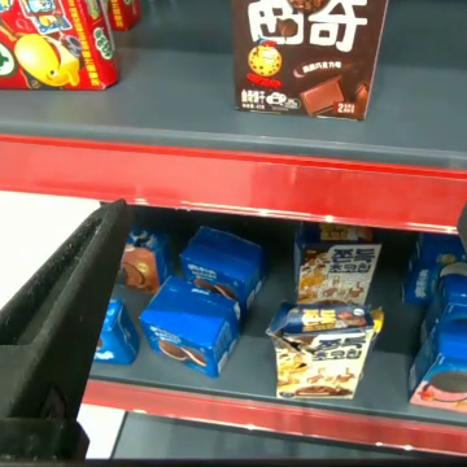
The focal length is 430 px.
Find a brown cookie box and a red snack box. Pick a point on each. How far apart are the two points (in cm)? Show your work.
Brown cookie box: pixel (309, 52), depth ≈ 25.3 cm
Red snack box: pixel (3, 38), depth ≈ 27.8 cm
Offset in the image plane ≈ 20.1 cm
Depth offset = 27.8 − 25.3 = 2.5 cm
Distance = √(offset in the image plane² + depth offset²) = √(20.1² + 2.5²) = 20.3 cm
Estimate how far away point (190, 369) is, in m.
0.566
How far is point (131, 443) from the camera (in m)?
0.871
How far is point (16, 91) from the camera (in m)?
0.303
